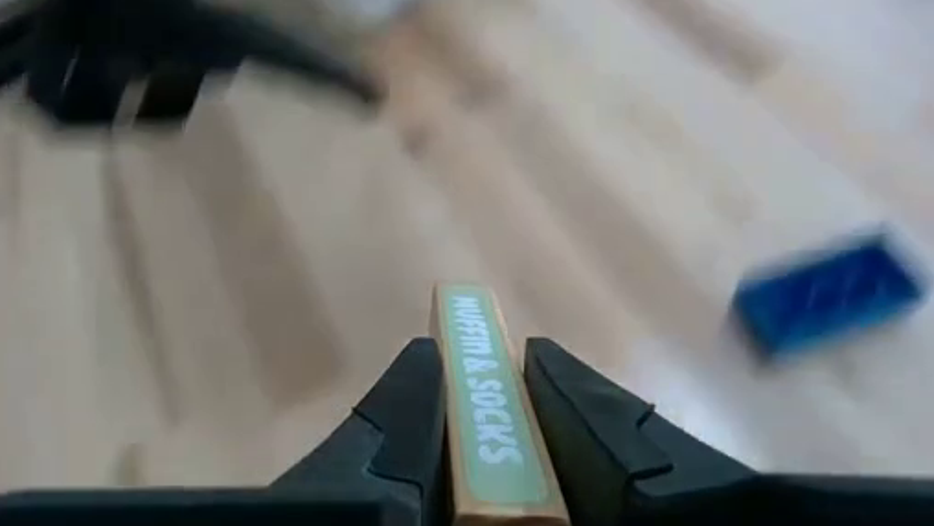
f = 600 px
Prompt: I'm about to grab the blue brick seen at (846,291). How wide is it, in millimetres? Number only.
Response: 36

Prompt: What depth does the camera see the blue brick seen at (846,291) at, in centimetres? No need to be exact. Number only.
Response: 25

